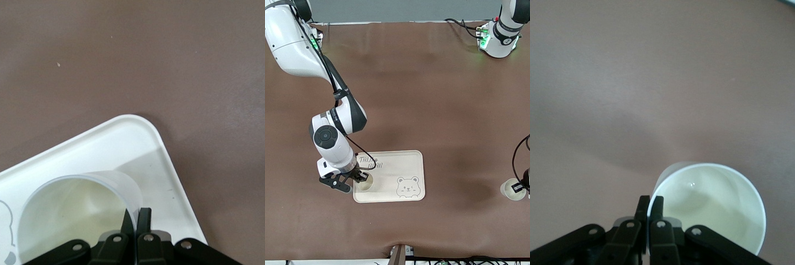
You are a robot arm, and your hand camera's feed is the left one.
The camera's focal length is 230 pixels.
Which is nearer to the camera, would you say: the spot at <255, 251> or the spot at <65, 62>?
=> The spot at <255, 251>.
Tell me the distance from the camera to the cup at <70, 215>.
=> 18.8cm.
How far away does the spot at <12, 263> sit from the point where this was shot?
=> 25.5cm.
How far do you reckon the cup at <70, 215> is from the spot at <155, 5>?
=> 21.4cm.
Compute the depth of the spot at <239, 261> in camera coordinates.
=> 20.2cm.
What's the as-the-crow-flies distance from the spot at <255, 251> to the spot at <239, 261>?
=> 1.7cm.
